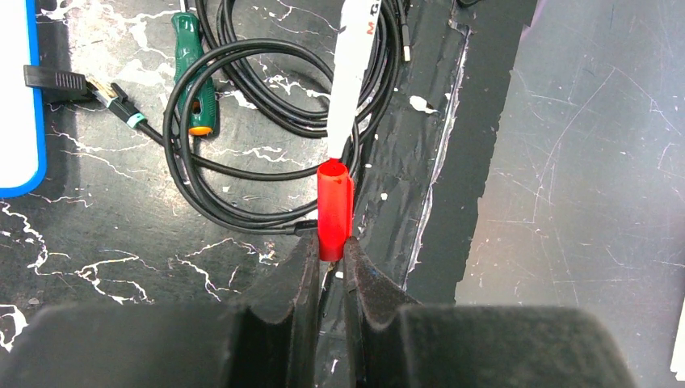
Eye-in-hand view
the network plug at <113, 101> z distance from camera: 24.1 cm
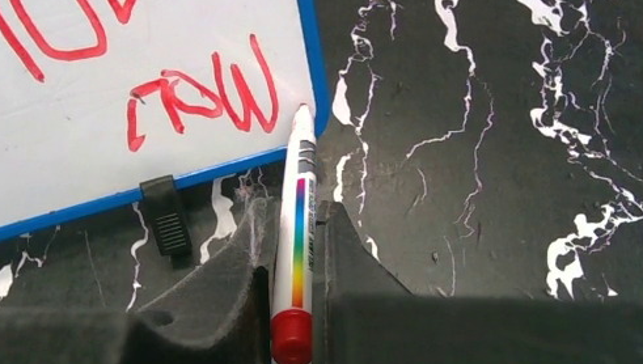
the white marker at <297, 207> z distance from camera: 13.4 cm
